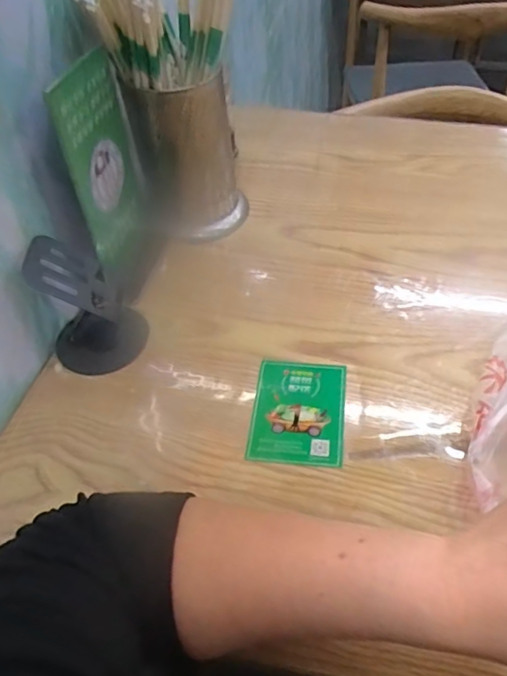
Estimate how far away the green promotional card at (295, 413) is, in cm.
45.1
